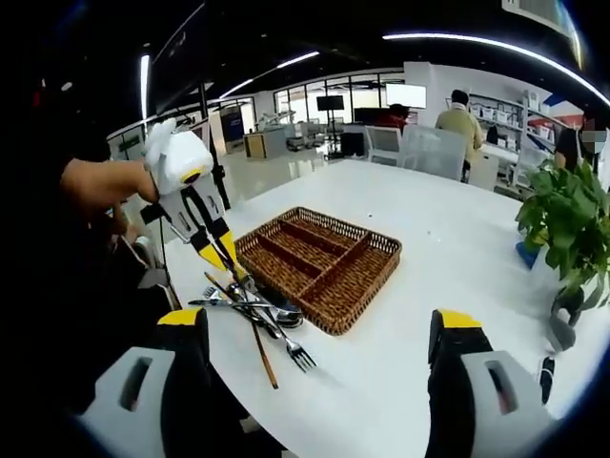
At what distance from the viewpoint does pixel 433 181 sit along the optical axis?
2.893ft

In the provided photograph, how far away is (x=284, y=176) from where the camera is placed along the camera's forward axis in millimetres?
3945

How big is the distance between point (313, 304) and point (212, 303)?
8.84 inches

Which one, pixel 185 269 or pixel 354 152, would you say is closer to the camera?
pixel 185 269

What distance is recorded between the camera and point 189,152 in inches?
6.77

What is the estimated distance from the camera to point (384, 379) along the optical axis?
0.227 m

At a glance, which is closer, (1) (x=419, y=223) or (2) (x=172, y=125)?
(2) (x=172, y=125)

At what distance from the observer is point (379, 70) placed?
4.766 m

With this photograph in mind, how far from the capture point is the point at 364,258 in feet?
1.553

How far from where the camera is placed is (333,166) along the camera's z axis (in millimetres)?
1192

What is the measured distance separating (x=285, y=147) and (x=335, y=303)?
5727 mm

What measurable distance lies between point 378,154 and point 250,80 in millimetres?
5283

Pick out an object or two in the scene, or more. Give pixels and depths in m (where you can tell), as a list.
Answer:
- tray (320, 263)
- knife (254, 303): 0.370 m
- potted plant (567, 219)
- fork (292, 350): 0.292 m

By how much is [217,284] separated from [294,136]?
19.660 feet

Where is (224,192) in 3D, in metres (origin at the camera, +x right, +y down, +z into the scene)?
(-0.469, -0.153, 0.945)

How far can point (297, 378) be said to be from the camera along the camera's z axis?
24.6 centimetres

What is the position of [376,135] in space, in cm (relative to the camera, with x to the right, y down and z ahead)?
(69.3, -100.2, 209.3)

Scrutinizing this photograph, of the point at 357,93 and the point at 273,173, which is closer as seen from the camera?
the point at 273,173
